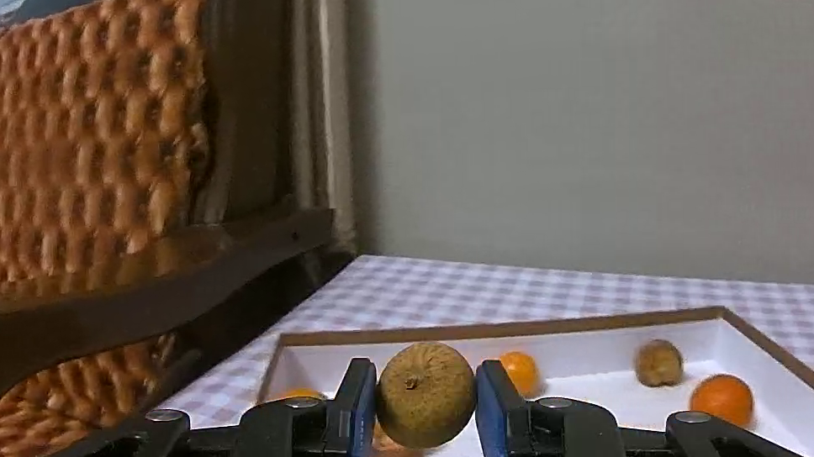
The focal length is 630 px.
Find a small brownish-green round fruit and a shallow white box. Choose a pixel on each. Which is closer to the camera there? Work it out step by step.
Small brownish-green round fruit: pixel (425, 388), depth ≈ 12.8 cm
Shallow white box: pixel (584, 358), depth ≈ 42.5 cm
Compare the depths: 12.8 < 42.5
Closer: small brownish-green round fruit
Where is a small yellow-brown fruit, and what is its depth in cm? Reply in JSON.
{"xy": [658, 365], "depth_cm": 40.2}
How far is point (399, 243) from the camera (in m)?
0.786
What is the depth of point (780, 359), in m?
0.353
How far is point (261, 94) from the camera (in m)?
0.663
